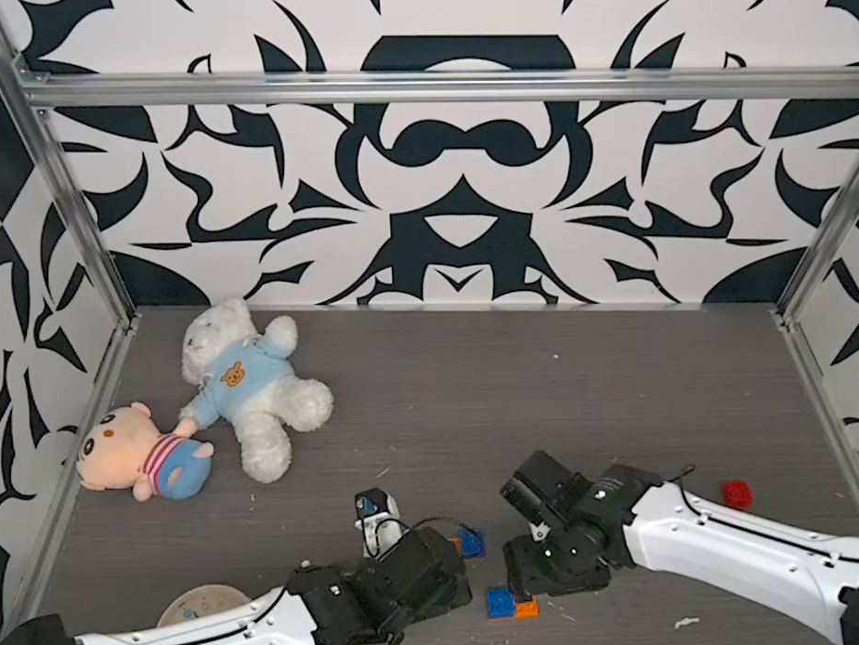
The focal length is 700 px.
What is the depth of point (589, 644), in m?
0.865
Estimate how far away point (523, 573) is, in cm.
76.6
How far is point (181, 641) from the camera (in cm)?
48.6
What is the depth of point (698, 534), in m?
0.556
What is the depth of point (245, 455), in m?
0.959
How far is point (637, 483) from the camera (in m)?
0.624
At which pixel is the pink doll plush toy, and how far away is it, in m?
(176, 466), 0.938 m
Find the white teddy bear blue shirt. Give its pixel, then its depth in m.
(261, 397), 1.016 m
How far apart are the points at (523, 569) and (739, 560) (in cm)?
28.5
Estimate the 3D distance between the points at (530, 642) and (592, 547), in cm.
31.3
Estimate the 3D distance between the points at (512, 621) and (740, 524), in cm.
40.9
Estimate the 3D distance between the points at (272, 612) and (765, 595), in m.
0.371
